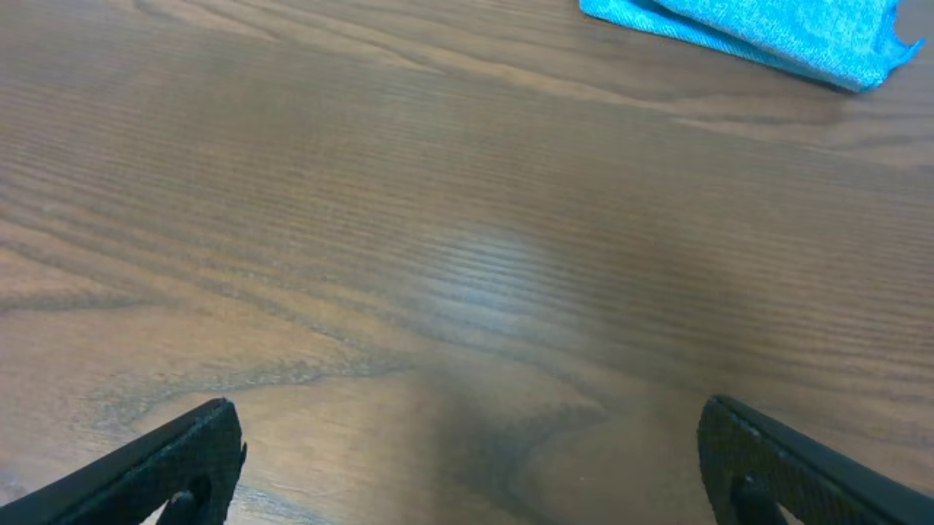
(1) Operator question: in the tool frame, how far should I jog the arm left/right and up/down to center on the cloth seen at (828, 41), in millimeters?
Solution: right by 228 mm, up by 74 mm
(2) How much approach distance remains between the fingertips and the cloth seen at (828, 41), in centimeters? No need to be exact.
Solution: ~26 cm
